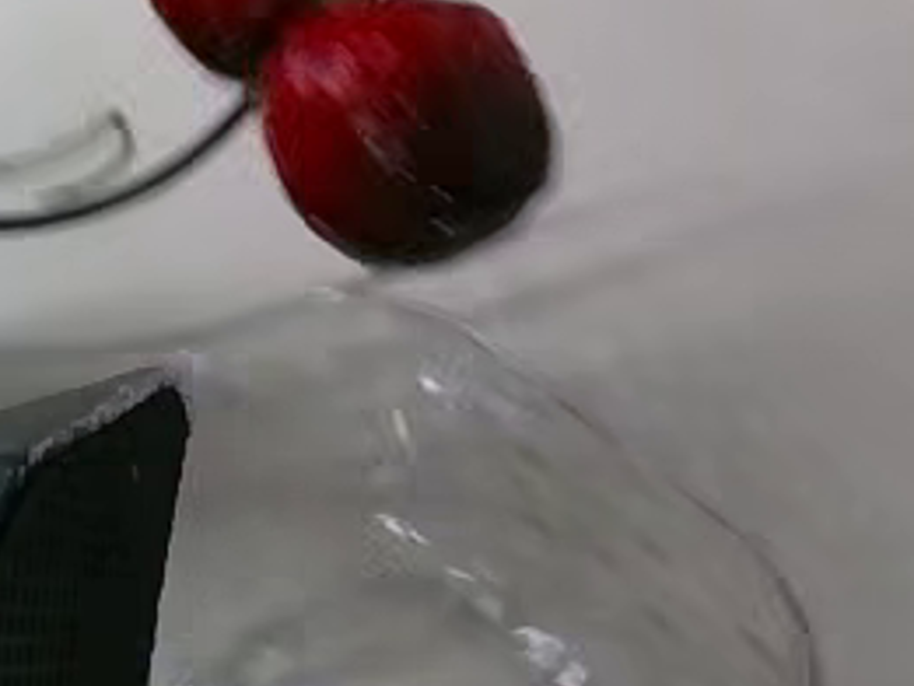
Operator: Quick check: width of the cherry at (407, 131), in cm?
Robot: 2.6 centimeters
